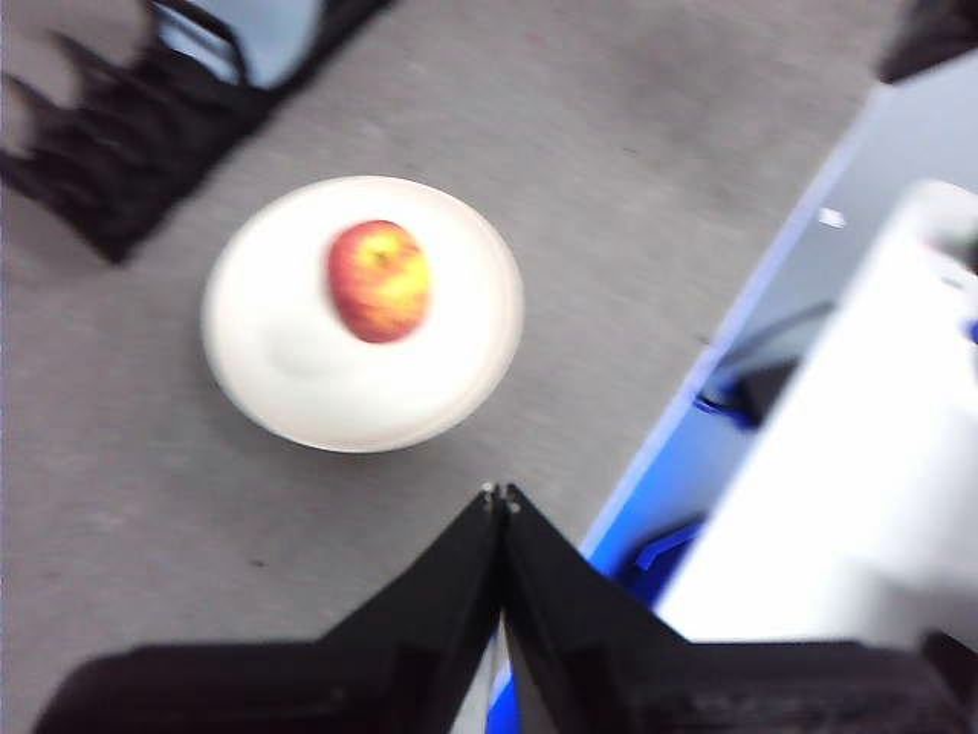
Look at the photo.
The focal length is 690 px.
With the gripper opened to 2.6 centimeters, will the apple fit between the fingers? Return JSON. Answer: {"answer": false}
